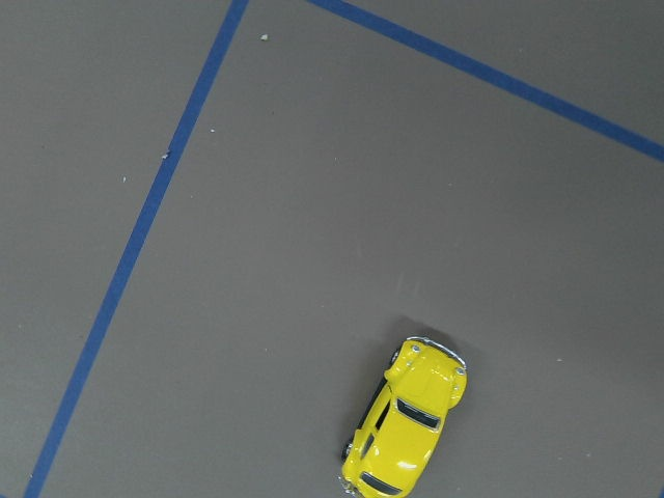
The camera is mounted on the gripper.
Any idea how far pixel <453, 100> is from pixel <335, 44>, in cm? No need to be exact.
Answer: about 9 centimetres
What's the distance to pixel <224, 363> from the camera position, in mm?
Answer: about 328 millimetres
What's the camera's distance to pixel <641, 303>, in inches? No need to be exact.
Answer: about 13 inches
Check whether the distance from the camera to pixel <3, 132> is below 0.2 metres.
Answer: nope
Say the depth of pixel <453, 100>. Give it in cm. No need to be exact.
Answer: about 32 centimetres
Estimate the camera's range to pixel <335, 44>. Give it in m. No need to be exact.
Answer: about 0.32 metres
